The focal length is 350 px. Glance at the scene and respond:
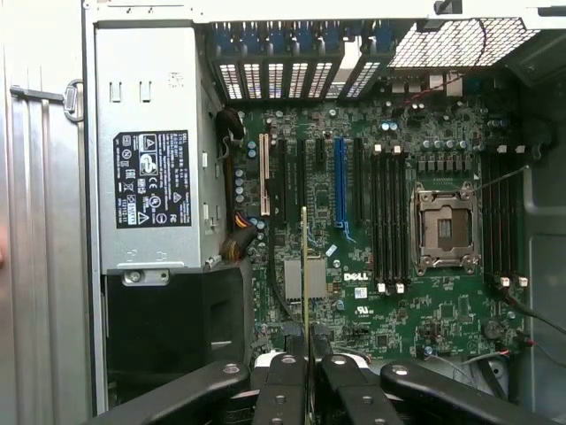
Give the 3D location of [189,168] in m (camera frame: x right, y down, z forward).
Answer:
(-0.062, -0.032, 0.233)

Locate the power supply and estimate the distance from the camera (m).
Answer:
(151, 150), 0.232 m

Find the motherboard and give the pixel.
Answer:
[354, 301]

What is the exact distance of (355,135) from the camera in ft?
1.255

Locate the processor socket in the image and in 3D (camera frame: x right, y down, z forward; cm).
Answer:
(444, 227), at (17.9, 1.1, 38.2)

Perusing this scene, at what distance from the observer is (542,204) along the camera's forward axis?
0.367m

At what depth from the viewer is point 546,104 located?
1.153 feet

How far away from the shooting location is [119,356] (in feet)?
0.757

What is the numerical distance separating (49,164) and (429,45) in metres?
0.409

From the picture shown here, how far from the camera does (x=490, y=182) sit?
0.351 meters

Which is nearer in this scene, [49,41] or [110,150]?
[110,150]

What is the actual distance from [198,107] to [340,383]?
0.665ft

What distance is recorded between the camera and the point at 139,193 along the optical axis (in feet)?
0.760

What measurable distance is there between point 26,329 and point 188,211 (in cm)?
29.8

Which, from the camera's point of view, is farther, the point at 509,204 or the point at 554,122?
the point at 509,204

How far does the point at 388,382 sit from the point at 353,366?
1.3 centimetres

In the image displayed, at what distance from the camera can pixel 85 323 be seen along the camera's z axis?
0.386m

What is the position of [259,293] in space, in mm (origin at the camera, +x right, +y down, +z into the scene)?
(-24, 84, 381)

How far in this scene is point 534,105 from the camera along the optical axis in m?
0.366

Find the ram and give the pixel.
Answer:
[305,266]

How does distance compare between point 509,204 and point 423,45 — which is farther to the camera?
point 509,204
